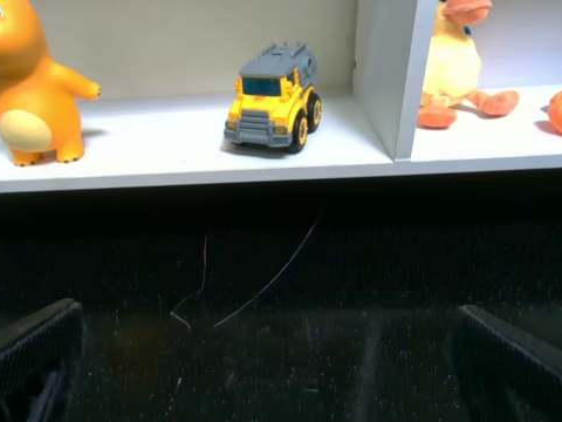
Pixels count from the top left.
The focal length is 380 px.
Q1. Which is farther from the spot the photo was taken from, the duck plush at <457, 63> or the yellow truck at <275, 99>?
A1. duck plush

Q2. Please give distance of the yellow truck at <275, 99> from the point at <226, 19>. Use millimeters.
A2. 181

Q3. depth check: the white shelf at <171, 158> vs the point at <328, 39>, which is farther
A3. point at <328, 39>

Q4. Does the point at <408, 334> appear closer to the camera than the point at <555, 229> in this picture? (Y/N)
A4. Y.

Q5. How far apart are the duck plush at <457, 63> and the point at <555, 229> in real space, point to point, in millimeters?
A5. 183

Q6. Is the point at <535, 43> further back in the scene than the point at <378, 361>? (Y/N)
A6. Y.

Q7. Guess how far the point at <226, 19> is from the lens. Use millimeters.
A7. 411

